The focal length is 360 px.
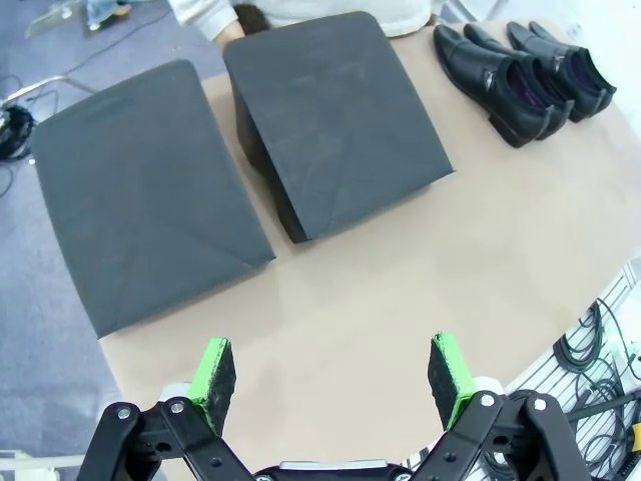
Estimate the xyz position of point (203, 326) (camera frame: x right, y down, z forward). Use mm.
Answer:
(-136, 98, 402)

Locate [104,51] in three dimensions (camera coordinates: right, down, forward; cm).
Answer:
(-112.1, -99.1, 146.2)

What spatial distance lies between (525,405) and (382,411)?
0.357m

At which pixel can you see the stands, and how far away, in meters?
[140, 190], 0.340 meters

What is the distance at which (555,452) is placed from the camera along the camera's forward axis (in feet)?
0.214

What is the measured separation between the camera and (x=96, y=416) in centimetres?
107.0

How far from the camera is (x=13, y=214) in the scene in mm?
1213

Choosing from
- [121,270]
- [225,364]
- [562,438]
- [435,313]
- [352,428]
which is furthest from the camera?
[435,313]

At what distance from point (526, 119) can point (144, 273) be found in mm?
570

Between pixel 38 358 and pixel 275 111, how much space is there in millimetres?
1423

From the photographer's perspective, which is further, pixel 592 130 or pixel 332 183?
pixel 592 130

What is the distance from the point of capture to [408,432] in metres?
0.400

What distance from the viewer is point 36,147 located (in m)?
0.305

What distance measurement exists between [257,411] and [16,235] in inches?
59.81

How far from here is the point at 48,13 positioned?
150.1cm

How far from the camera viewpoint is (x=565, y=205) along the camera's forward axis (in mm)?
534

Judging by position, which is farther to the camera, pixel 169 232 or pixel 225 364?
pixel 169 232

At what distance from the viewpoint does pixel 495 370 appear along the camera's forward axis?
1.436 feet
